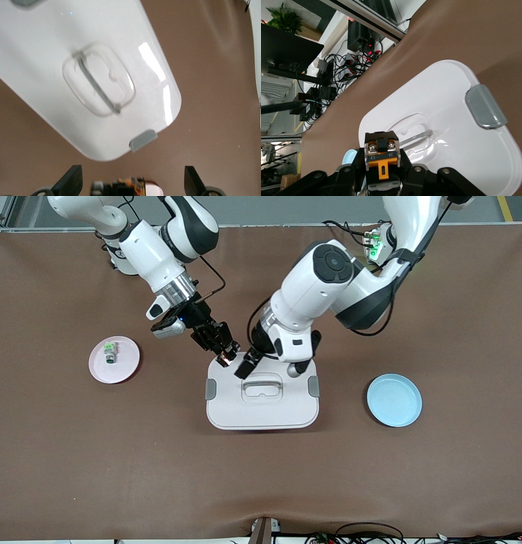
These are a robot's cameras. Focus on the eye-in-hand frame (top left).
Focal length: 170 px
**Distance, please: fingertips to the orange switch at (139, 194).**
Approximately 117 millimetres.

